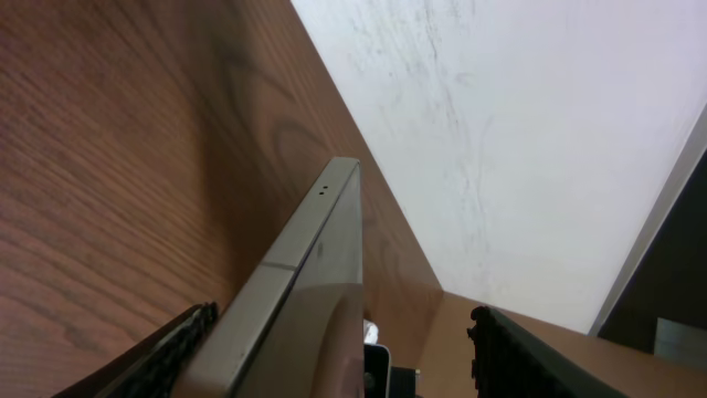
I want to know how far pixel x=9, y=268 is from the camera.
A) 123 millimetres B) 217 millimetres
=> B)
How far off is pixel x=9, y=268 from pixel x=509, y=167?
A) 475 millimetres B) 666 millimetres
=> A)
how far away is pixel x=568, y=287 from pixel x=555, y=360
A) 1439 millimetres B) 2836 millimetres C) 730 millimetres
=> C)
distance camera pixel x=568, y=287
A) 1298 millimetres B) 680 millimetres
=> B)
Tell me how far into the scene pixel x=37, y=379 sits, measured from the camera.
A) 123 millimetres B) 63 millimetres C) 239 millimetres D) 467 millimetres
=> C)
Determine the additional camera distance of pixel x=386, y=356 over pixel x=555, y=360.
A) 161 millimetres B) 773 millimetres C) 353 millimetres
=> A)
Estimate depth: pixel x=487, y=228.
A) 397 millimetres B) 256 millimetres C) 614 millimetres D) 951 millimetres
=> C)
Please tell me the depth of pixel x=509, y=167 as seen from the camera.
A) 647 millimetres B) 927 millimetres C) 451 millimetres D) 315 millimetres
=> C)
